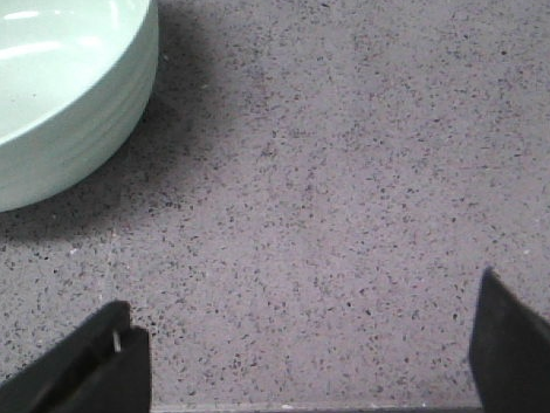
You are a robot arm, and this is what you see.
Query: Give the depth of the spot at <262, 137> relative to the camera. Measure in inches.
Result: 13.6
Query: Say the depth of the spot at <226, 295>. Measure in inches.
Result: 11.7
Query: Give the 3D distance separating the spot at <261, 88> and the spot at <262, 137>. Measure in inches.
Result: 1.6
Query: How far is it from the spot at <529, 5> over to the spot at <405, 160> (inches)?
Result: 6.3
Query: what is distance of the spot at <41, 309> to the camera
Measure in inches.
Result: 11.9
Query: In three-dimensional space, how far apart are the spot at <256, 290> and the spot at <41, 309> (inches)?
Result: 4.3
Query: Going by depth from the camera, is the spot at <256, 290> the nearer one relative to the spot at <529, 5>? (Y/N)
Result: Y
